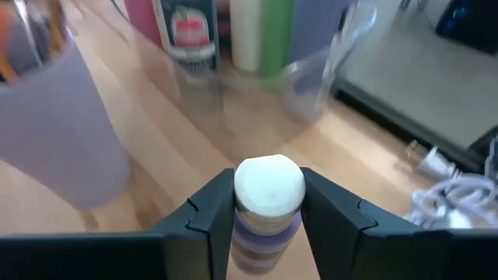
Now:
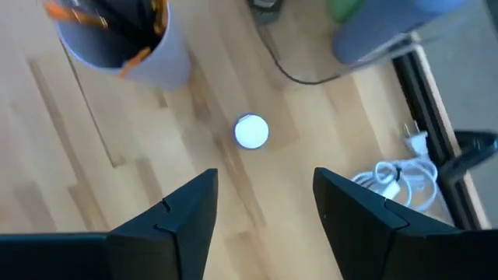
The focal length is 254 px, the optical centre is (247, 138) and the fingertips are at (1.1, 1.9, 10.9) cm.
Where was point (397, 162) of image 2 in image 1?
[437, 188]
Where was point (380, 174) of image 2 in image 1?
[431, 209]
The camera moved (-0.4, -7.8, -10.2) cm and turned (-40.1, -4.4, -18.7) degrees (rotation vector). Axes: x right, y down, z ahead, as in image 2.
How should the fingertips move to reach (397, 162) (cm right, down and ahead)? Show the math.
Match in image 1: (437, 188)
Lens distortion: small
With the camera's turn undone = (437, 188) rotated by (40.1, 4.4, 18.7) degrees = (477, 72)
Shift in y = 72 - 162 = -90 px
Pixels from centre = 72 - 138 = -66 px
Depth = (focal length × move down - pixels from centre × move ahead) / shift = (254 × (-7.8) - (-66) × (-10.2)) / (-90) = (-1981.2 - 673.2) / (-90) = -2654.4 / (-90) = 29.5 cm
Right of the camera = (x - centre x) × depth / focal length = (397 - 247) × 29.5 / 254 = 17.4 cm
Down from the camera = (y - centre y) × depth / focal length = (162 - 138) × 29.5 / 254 = 2.8 cm
Offset = (right, down, depth) - fingertips = (17.4, 2.8, 29.5) - (1.1, 1.9, 10.9) = (16.3, 0.9, 18.6) cm
If I closed now, would that point be between the fingertips? no
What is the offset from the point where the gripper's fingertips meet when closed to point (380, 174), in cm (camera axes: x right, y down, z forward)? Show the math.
Match in image 1: (431, 209)
Lens distortion: small
With the camera's turn undone = (431, 209) rotated by (40.1, 4.4, 18.7) degrees = (453, 89)
Shift in y = 89 - 174 = -85 px
Pixels from centre = 89 - 138 = -49 px
Depth = (focal length × move down - pixels from centre × move ahead) / shift = (254 × (-7.8) - (-49) × (-10.2)) / (-85) = (-1981.2 - 499.8) / (-85) = -2481 / (-85) = 29.2 cm
Right of the camera ≈ 15.5 cm
Down from the camera ≈ 4.1 cm
Offset = (right, down, depth) - fingertips = (15.5, 4.1, 29.2) - (1.1, 1.9, 10.9) = (14.4, 2.2, 18.3) cm
If I closed now, would that point be between the fingertips? no
